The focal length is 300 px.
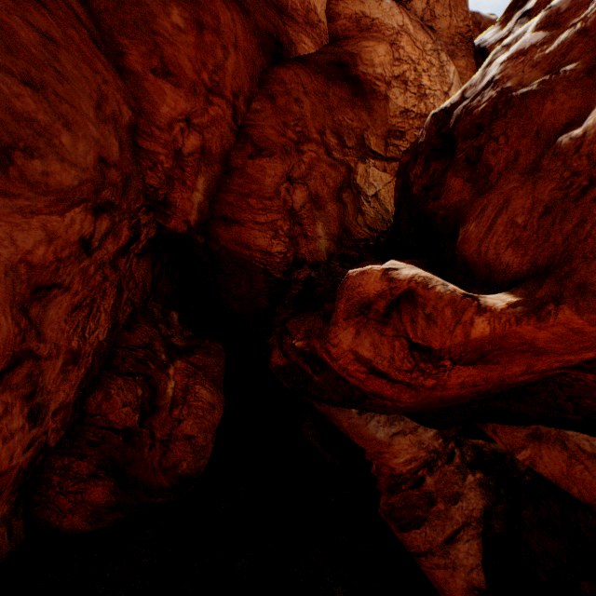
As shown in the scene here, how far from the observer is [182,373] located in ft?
42.6

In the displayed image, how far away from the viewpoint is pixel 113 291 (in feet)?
38.3

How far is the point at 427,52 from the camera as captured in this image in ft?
48.4

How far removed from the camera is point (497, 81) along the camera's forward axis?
6.89 m

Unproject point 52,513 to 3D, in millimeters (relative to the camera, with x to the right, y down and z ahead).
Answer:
(-8286, 7280, 10062)

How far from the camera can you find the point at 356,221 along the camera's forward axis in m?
14.8

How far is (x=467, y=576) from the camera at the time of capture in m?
9.30

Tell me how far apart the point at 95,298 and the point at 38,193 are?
12.9 ft

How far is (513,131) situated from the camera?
6.21 m

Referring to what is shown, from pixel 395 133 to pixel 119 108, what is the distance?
39.5 feet

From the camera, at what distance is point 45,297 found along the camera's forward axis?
891 centimetres

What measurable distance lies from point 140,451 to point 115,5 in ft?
54.5

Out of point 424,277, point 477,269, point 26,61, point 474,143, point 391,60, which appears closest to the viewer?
point 424,277

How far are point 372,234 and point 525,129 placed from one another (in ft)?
30.0

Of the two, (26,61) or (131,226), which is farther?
(131,226)

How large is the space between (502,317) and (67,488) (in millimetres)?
14109

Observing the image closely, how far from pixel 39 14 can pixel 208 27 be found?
524 centimetres

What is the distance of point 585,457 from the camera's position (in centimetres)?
940

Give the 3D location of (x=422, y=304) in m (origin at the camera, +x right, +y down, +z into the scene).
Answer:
(2.46, 0.14, 5.91)

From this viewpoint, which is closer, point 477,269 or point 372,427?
point 477,269

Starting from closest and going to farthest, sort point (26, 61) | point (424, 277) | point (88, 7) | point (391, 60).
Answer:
point (424, 277), point (26, 61), point (88, 7), point (391, 60)

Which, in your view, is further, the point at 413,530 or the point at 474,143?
the point at 413,530

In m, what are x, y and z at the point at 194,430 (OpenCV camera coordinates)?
(-4.38, 5.59, 12.56)
